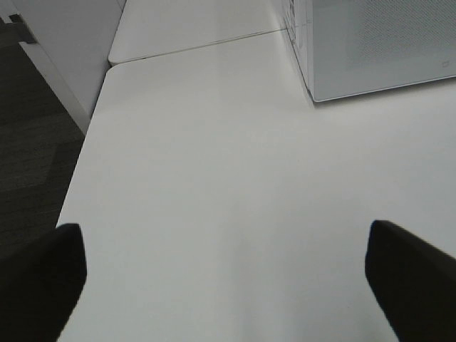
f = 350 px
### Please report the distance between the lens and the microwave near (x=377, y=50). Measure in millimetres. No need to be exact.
463 mm

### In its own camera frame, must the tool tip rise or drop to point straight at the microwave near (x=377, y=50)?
up

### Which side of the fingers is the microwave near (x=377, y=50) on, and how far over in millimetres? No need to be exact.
203 mm to the right

